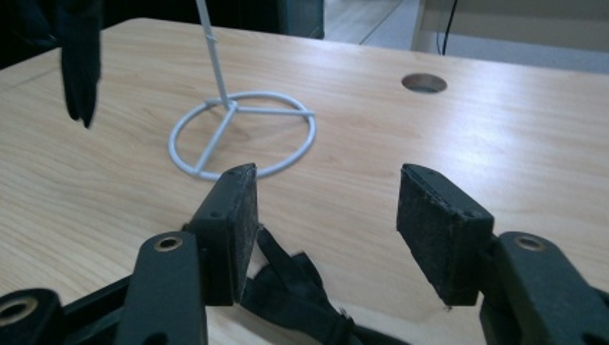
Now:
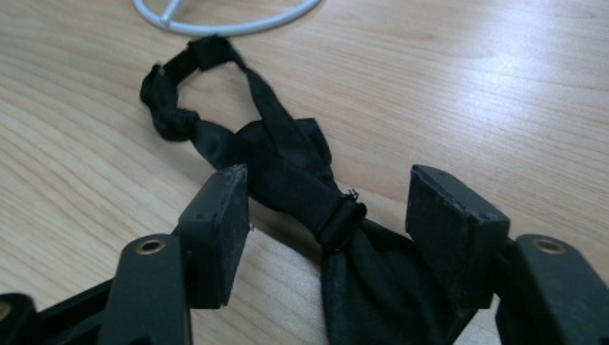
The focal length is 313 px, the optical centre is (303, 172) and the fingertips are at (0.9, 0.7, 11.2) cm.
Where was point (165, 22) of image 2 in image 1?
[197, 172]
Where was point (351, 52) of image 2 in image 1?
[336, 190]
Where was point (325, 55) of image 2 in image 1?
[316, 194]
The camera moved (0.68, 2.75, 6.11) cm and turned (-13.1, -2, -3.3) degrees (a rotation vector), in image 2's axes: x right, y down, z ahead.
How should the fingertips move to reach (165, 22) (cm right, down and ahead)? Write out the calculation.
Match in image 1: (197, 172)
Lens distortion: small
With the camera's turn undone = (197, 172) rotated by (13.1, 2, 3.3) degrees = (208, 94)
Parallax in y = 94 - 22 = 72 px
Pixels from centre = 94 - 172 = -78 px
Depth = (focal length × move down - pixels from centre × move ahead) / parallax = (313 × 2.75 - (-78) × 6.11) / 72 = (860.75 - (-476.58)) / 72 = 1337.33 / 72 = 18.6 cm
Right of the camera = (x - centre x) × depth / focal length = (165 - 303) × 18.6 / 313 = -8.2 cm
Down from the camera = (y - centre y) × depth / focal length = (22 - 172) × 18.6 / 313 = -8.9 cm
Offset = (right, down, depth) - fingertips = (-8.2, -8.9, 18.6) - (0.9, 0.7, 11.2) = (-9.1, -9.6, 7.4) cm
Is that point where the fingertips would close? no
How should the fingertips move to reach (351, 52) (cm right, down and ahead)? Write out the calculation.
Match in image 1: (336, 190)
Lens distortion: small
With the camera's turn undone = (336, 190) rotated by (13.1, 2, 3.3) degrees = (349, 120)
Parallax in y = 120 - 52 = 68 px
Pixels from centre = 120 - 172 = -52 px
Depth = (focal length × move down - pixels from centre × move ahead) / parallax = (313 × 2.75 - (-52) × 6.11) / 68 = (860.75 - (-317.72)) / 68 = 1178.47 / 68 = 17.3 cm
Right of the camera = (x - centre x) × depth / focal length = (351 - 303) × 17.3 / 313 = 2.7 cm
Down from the camera = (y - centre y) × depth / focal length = (52 - 172) × 17.3 / 313 = -6.6 cm
Offset = (right, down, depth) - fingertips = (2.7, -6.6, 17.3) - (0.9, 0.7, 11.2) = (1.8, -7.3, 6.1) cm
Is that point where the fingertips would close? no
